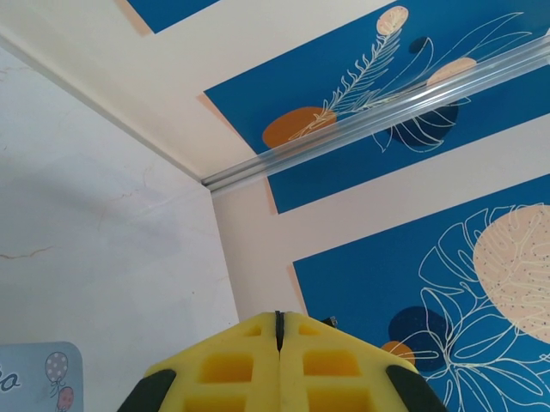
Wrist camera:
### How much distance separates the camera from the tin at (38, 378)? A rough figure will do.
190mm.

### How much distance separates the camera from point (402, 355)? A rough figure will do.
605mm.

### How much distance separates the camera from point (373, 117)? A rough figure will do.
737mm.

### How much distance separates the camera from point (43, 50)? A rough figure will do.
400mm.

### How much distance separates the camera from point (119, 69)? A rough figure will do.
458mm.

### How much distance separates the camera from point (106, 336)? A rough figure will do.
341mm.

